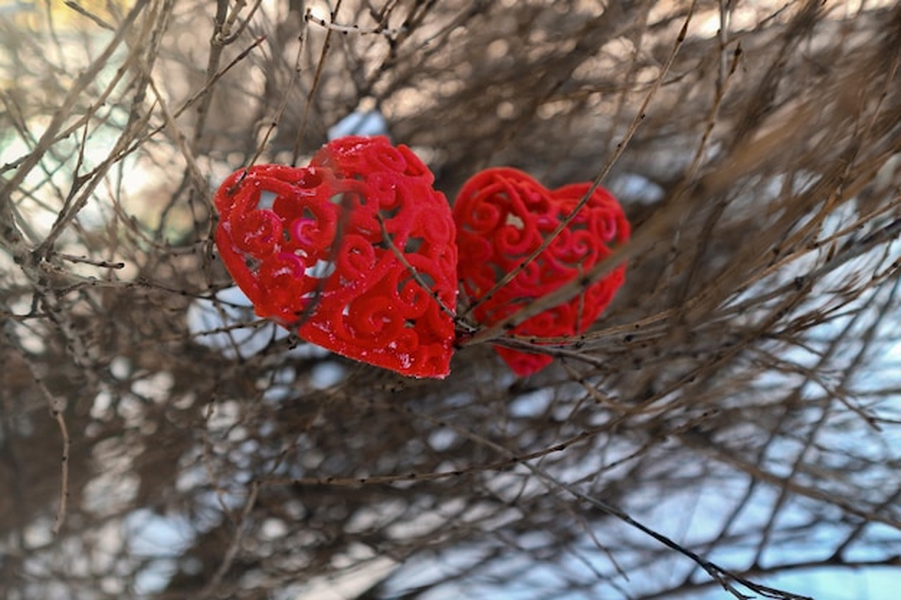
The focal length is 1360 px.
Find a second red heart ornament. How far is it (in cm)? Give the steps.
Position in the image: (518, 233)
Edges: (503, 167), (564, 335)
Apparent span = √((564 − 503)² + (335 − 167)²) = 179 px
Actual span ≈ 6.5 cm
Depth = focal length × actual span / apparent span = 1360 × 6.5 / 179 = 49.4 cm
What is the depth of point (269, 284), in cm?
42.4
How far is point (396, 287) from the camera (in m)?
0.43
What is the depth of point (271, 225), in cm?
41.9
